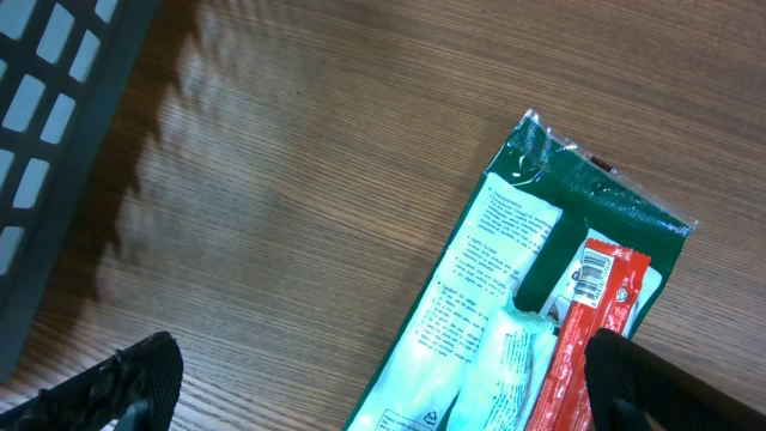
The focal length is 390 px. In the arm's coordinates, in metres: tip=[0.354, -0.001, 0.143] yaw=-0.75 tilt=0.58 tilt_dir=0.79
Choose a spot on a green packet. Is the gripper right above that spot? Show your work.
Green packet: at (554, 199)
Going straight down, the gripper lands at: (379, 300)
Gap right in the picture ≈ 0.111 m
Gap up in the picture ≈ 0.065 m
Picture right, in the arm's axes = (cos(yaw), sin(yaw)) = (cos(-0.75), sin(-0.75)) = (0.732, -0.682)
Picture up, in the arm's axes = (-sin(yaw), cos(yaw)) = (0.682, 0.732)
Move = gap right × picture right + gap up × picture up = 0.111 × (0.732, -0.682) + 0.065 × (0.682, 0.732) = (0.126, -0.028) m
New position = tip + move = (0.354, -0.001) + (0.126, -0.028) = (0.480, -0.029) m
Length of the move = √(0.126² + (-0.028)²) = 0.129 m
Lined up (within 0.02 m)? 0.129 ≥ 0.02, so no
